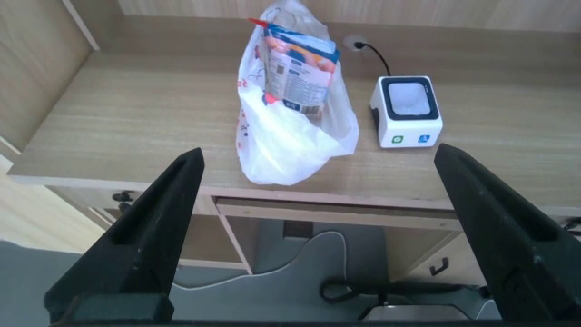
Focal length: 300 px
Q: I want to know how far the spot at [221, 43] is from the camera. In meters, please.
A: 0.650
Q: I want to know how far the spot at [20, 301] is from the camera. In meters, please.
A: 1.022
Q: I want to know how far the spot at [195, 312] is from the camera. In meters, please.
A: 0.995
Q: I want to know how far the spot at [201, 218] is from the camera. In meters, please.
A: 1.031
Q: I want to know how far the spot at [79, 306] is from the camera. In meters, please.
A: 0.064
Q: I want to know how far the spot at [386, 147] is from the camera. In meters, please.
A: 0.493
